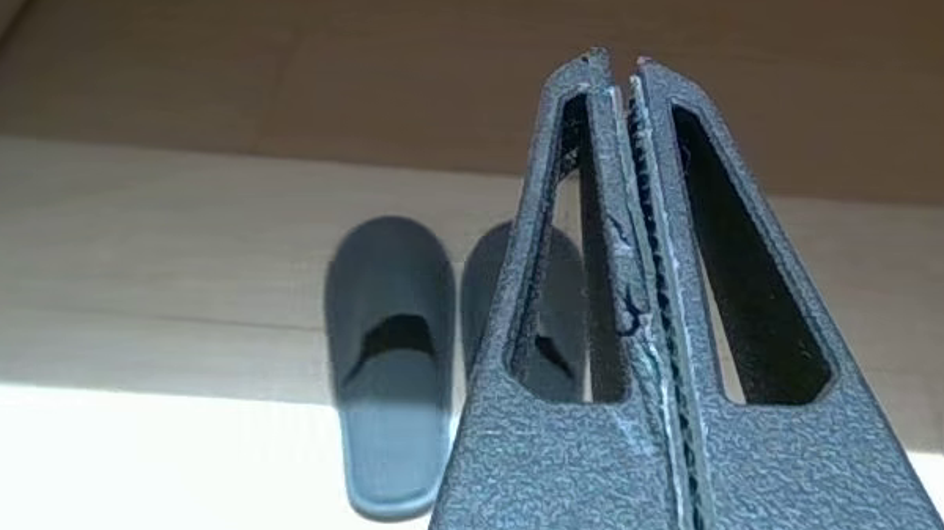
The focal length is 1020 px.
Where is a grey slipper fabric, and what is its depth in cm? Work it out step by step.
Location: (389, 285)
Endpoints: (389, 217), (389, 519)
Apparent size = 519 - 217 = 302 px
Physical size ≈ 25.3 cm
Distance from the camera = focal length · physical size / apparent size = 1020 · 25.3 / 302 = 85.5 cm
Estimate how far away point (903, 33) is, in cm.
116.4
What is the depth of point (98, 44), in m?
1.083
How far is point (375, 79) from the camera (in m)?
1.065
